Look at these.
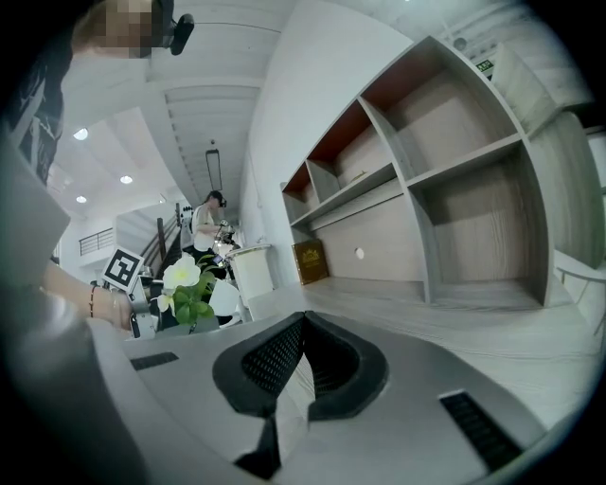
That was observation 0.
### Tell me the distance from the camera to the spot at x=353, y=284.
552 mm.

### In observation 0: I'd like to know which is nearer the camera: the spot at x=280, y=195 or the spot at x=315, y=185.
The spot at x=315, y=185.

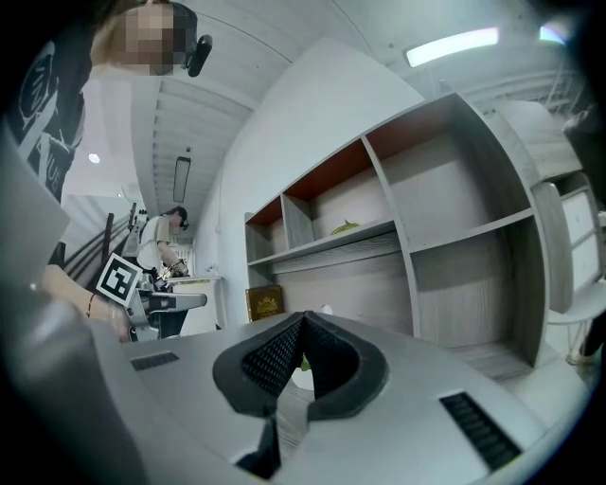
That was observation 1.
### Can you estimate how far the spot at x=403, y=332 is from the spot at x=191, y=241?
5108 mm.

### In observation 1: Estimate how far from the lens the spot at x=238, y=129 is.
1569 mm.

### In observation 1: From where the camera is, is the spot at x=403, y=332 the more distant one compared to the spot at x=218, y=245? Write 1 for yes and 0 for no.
0

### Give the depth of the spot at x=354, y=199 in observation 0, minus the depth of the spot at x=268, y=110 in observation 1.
-454 mm.

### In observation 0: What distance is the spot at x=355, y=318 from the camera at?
314 mm.

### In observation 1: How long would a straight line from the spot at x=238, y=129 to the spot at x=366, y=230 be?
2241 mm.

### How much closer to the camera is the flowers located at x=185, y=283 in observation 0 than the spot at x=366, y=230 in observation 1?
126 mm.

